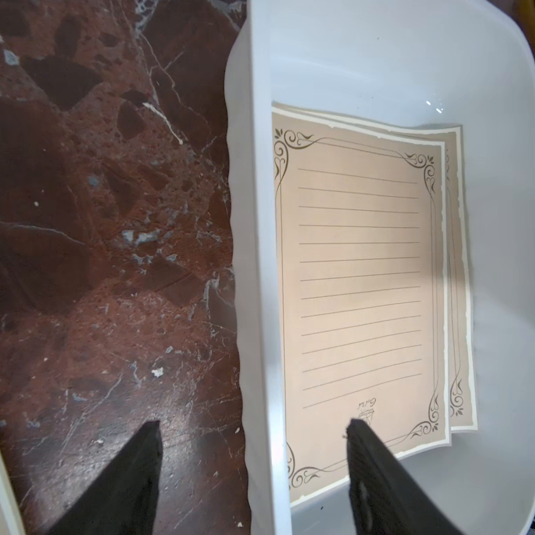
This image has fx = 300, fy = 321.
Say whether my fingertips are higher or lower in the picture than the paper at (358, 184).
In the picture, the fingertips appear lower than the paper at (358, 184).
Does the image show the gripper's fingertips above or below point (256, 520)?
The gripper's fingertips appear above point (256, 520) in the image.
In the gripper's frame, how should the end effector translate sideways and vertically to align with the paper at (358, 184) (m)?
You'd move 0.081 m to the right and 0.036 m up.
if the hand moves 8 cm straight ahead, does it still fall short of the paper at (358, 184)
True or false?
True
